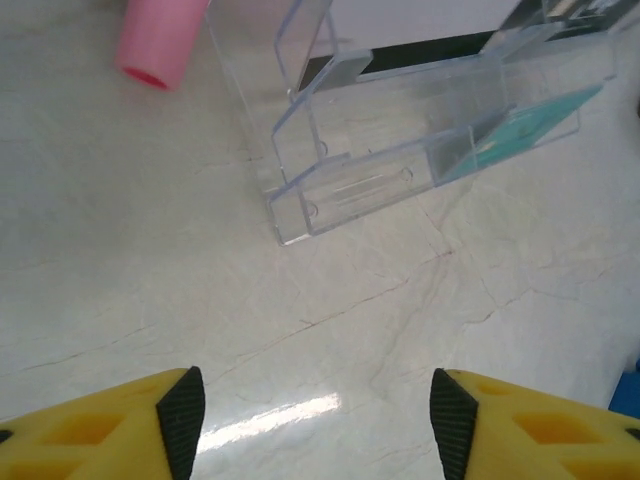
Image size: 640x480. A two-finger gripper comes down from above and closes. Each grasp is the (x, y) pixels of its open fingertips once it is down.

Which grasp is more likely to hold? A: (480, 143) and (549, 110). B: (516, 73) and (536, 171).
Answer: B

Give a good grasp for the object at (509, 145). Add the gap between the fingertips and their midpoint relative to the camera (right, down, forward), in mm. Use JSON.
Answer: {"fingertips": [[501, 92], [515, 164]], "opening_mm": 42, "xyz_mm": [114, -65, 227]}

